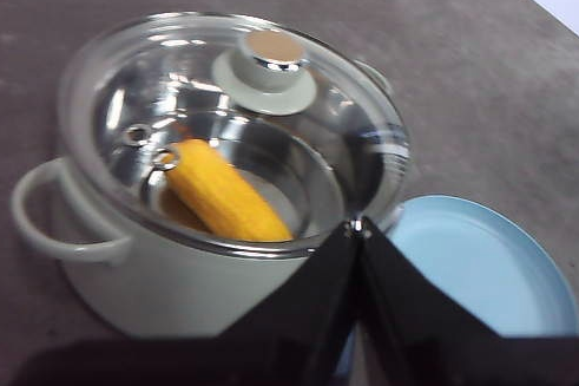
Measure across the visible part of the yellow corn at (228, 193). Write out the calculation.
Physical span ≈ 4.1 cm
Endpoints: (201, 221), (244, 178)
Span in the image = √((244 − 201)² + (221 − 178)²) = 61 px
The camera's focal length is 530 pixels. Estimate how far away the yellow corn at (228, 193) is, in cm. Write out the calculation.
Distance = focal length × physical span / span in the image = 530 × 4.1 / 61 = 35.6 cm
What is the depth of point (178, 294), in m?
0.305
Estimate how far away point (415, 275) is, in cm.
9.8
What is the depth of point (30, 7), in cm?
59.1
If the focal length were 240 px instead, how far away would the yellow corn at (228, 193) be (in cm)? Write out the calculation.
Distance = focal length × physical span / span in the image = 240 × 4.1 / 61 = 16.1 cm
